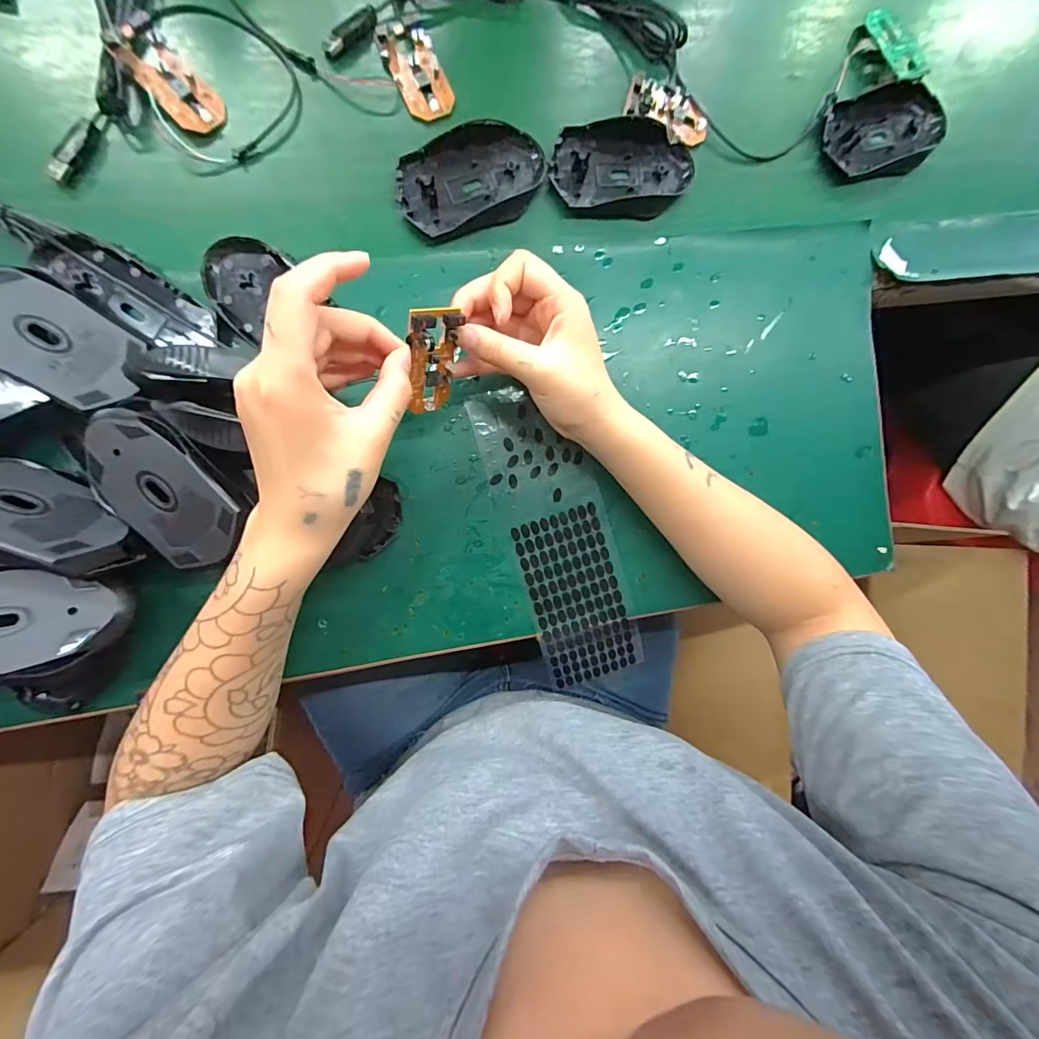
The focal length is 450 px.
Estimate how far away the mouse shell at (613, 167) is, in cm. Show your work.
Edges: (548, 169), (695, 169)
True size ≈ 11.6 cm
Size in pixels = 695 − 548 = 147 px
Distance from the camera = focal length × true size ÷ size in pixels = 450 × 11.6 ÷ 147 = 35.5 cm
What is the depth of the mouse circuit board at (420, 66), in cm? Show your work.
Edges: (394, 20), (436, 121)
True size ≈ 8.2 cm
Size in pixels = √((436 − 394)² + (121 − 20)²) = 109 px
Distance from the camera = focal length × true size ÷ size in pixels = 450 × 8.2 ÷ 109 = 33.9 cm
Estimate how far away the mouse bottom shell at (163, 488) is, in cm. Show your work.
Edges: (87, 423), (234, 550)
True size ≈ 12.0 cm
Size in pixels = √((234 − 87)² + (550 − 423)²) = 194 px
Distance from the camera = focal length × true size ÷ size in pixels = 450 × 12.0 ÷ 194 = 27.8 cm
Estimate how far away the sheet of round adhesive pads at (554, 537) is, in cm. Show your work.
Edges: (511, 386), (602, 678)
True size ≈ 24.6 cm
Size in pixels = √((602 − 511)² + (678 − 386)²) = 306 px
Distance from the camera = focal length × true size ÷ size in pixels = 450 × 24.6 ÷ 306 = 36.2 cm
